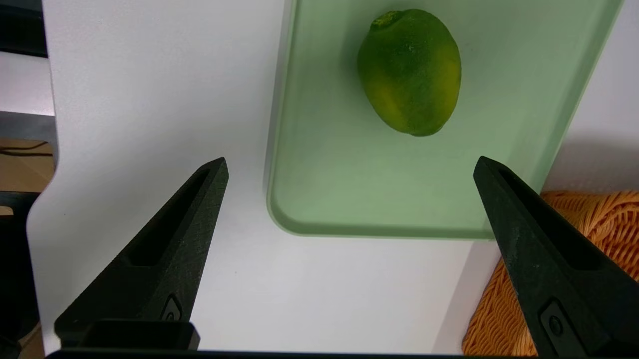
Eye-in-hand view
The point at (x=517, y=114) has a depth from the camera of 11.5 inches.
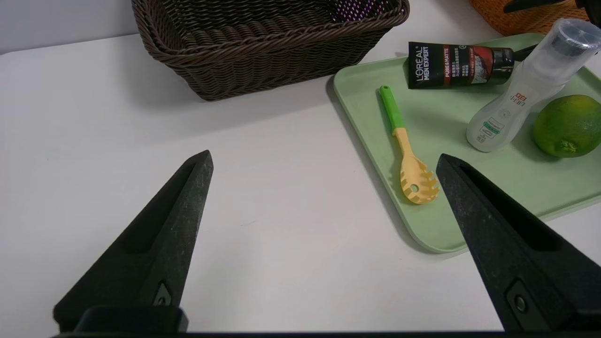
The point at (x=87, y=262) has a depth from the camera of 11.0 inches.
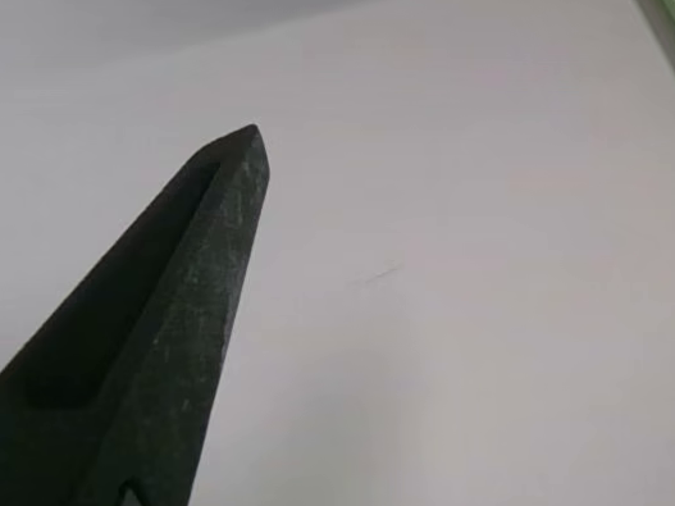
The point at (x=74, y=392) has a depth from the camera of 3.2 inches.
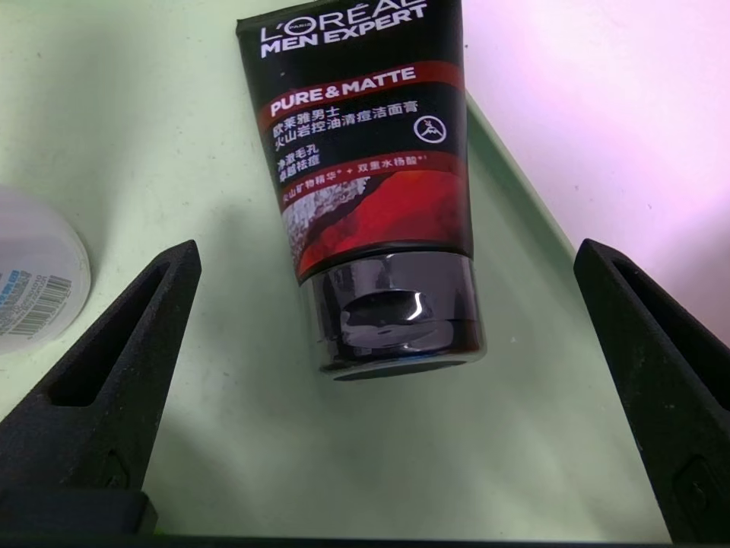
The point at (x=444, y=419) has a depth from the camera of 6.4 inches.
